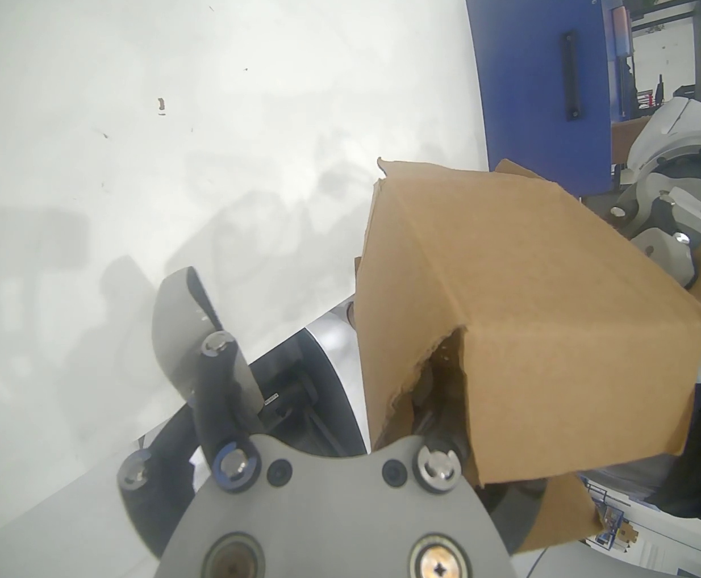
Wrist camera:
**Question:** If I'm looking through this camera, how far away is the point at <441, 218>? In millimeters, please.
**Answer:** about 94 mm

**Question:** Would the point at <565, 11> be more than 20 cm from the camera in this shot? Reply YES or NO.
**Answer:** YES

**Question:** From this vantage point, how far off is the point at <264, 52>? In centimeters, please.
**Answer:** about 21.8 cm

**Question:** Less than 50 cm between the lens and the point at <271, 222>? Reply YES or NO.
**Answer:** YES

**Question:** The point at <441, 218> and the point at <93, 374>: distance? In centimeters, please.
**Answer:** about 23.0 cm

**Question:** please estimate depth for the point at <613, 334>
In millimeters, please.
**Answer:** about 65 mm

